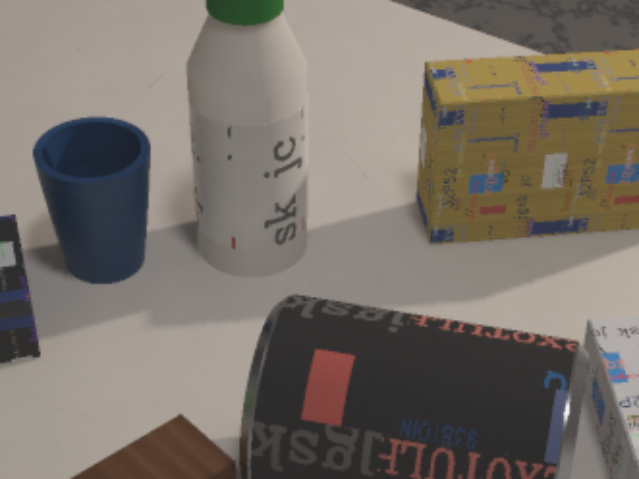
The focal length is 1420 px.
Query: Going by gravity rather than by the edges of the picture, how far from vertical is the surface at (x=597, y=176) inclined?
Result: about 0°
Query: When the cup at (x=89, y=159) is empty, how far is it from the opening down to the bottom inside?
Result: about 2.1 inches
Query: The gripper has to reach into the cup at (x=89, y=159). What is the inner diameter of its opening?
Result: about 1.6 inches
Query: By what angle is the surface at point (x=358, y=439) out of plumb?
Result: about 31°
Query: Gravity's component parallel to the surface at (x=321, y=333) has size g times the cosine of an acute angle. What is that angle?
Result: about 86°
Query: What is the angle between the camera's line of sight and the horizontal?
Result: about 38°
